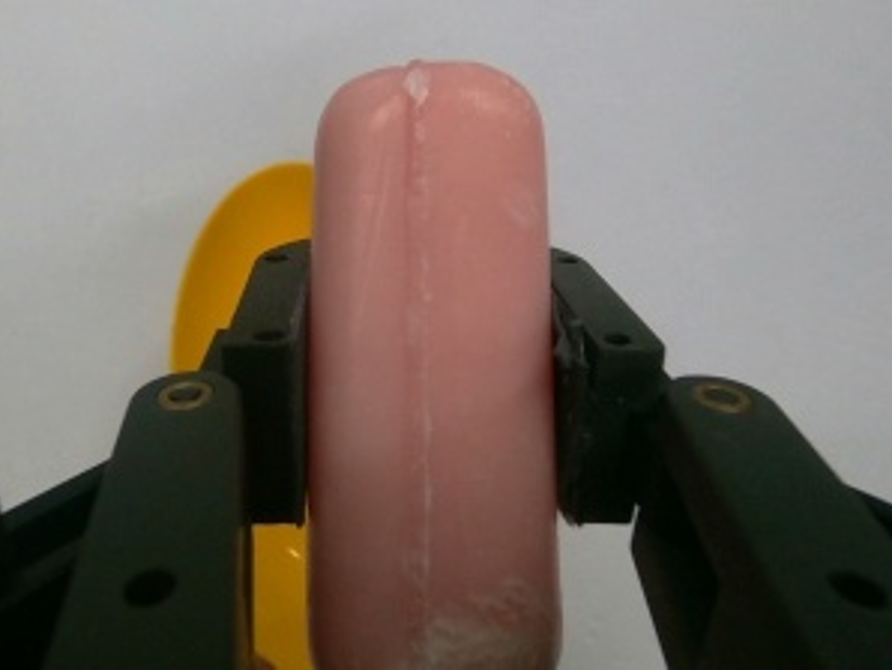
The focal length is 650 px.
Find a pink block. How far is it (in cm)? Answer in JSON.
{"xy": [432, 572], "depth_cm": 6.4}
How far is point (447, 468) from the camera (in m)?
0.066
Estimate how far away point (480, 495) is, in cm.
6.6
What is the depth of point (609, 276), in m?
0.216
